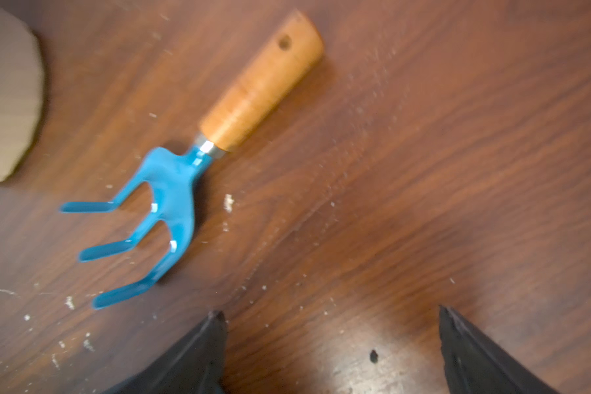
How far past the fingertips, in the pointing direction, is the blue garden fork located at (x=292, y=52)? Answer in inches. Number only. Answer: 2.9
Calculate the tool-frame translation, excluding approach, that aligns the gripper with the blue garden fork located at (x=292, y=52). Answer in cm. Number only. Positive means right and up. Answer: -2.0, 10.0
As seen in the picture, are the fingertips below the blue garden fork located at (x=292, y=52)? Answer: yes
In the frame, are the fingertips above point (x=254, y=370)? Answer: yes
